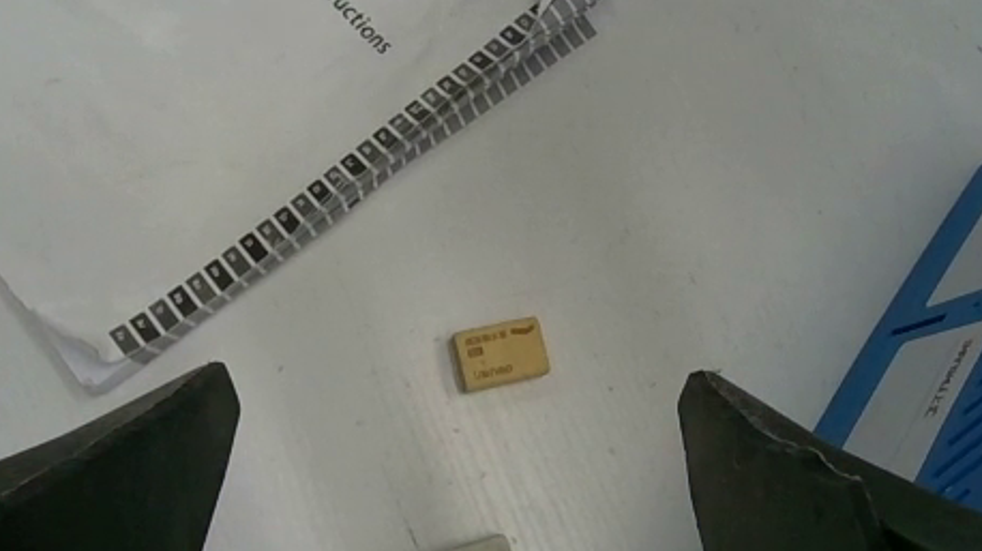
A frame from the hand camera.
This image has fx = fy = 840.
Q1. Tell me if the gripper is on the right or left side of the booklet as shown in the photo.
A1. right

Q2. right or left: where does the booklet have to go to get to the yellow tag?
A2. right

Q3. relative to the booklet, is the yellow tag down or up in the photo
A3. down

